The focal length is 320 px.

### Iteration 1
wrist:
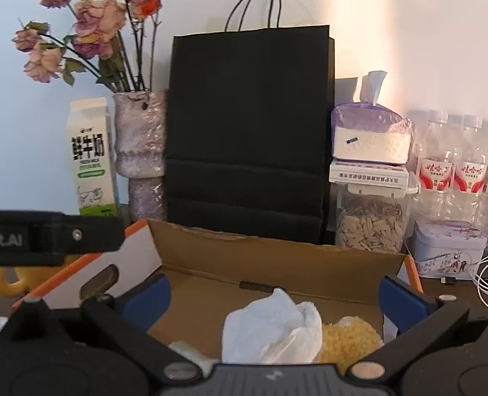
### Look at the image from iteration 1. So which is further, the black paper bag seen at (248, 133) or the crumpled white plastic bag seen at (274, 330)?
the black paper bag


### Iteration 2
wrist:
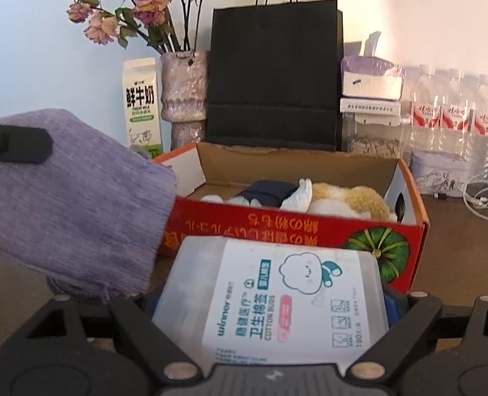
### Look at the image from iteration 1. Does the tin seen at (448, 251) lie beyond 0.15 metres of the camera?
yes

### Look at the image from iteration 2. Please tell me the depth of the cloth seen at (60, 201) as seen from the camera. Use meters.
0.167 metres

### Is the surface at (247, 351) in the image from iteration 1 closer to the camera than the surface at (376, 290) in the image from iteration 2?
no

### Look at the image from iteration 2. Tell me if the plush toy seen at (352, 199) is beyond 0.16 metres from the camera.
yes

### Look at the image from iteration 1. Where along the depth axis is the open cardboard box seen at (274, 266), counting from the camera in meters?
0.368 metres

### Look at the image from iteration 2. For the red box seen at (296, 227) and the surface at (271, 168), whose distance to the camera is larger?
the surface at (271, 168)

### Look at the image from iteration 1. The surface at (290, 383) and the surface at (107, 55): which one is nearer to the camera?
the surface at (290, 383)

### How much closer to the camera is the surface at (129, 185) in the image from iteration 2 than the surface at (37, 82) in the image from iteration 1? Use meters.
0.553 metres

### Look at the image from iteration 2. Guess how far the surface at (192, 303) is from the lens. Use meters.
0.096 metres

